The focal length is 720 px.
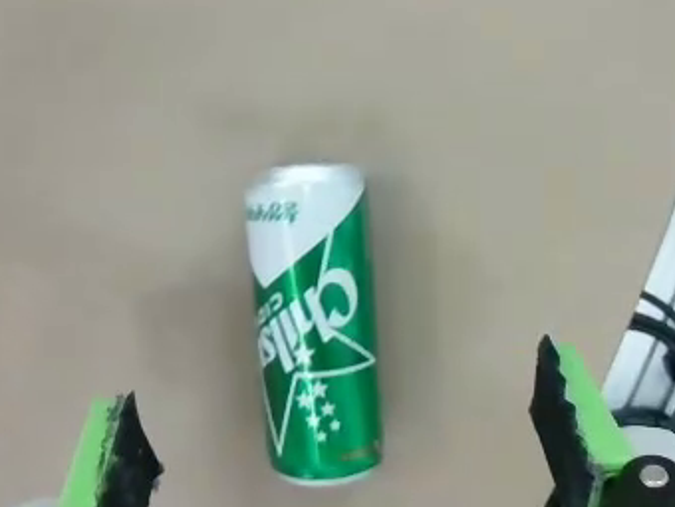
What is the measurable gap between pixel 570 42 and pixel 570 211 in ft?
0.274

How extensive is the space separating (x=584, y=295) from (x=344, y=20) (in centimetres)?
17.9

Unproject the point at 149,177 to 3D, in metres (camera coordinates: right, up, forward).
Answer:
(-0.088, 0.035, 0.328)

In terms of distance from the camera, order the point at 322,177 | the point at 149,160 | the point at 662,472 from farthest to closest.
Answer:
the point at 149,160 > the point at 322,177 > the point at 662,472

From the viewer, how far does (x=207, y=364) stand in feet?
1.117

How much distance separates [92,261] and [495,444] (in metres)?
0.220

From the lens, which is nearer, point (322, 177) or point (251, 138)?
point (322, 177)

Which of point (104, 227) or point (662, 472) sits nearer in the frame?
point (662, 472)

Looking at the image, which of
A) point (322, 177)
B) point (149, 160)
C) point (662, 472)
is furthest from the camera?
point (149, 160)

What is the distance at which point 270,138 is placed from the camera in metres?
0.330

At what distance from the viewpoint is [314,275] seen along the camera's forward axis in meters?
0.291

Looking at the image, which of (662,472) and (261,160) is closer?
(662,472)

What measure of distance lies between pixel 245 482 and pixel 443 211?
0.544 ft

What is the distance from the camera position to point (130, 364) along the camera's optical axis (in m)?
0.338

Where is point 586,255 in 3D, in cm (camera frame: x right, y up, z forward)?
(12.5, -0.2, 34.7)

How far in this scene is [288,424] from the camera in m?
0.303

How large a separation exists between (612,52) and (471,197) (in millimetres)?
105

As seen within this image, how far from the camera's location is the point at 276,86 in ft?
1.074

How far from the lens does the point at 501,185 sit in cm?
34.0

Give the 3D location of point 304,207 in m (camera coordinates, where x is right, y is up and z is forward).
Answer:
(-0.013, 0.018, 0.289)

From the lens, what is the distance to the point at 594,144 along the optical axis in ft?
1.118

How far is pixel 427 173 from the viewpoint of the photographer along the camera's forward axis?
0.337 metres
